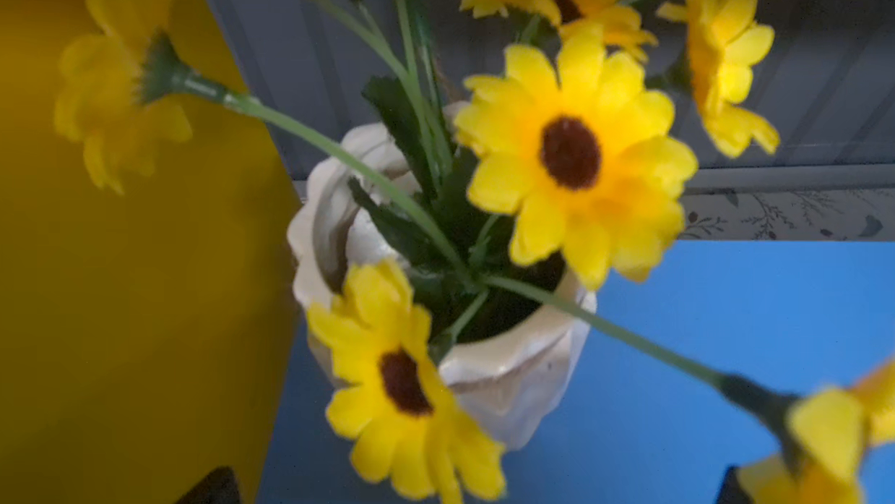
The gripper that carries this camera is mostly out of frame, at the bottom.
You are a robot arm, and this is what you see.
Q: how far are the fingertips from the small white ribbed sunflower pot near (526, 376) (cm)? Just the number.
3.1
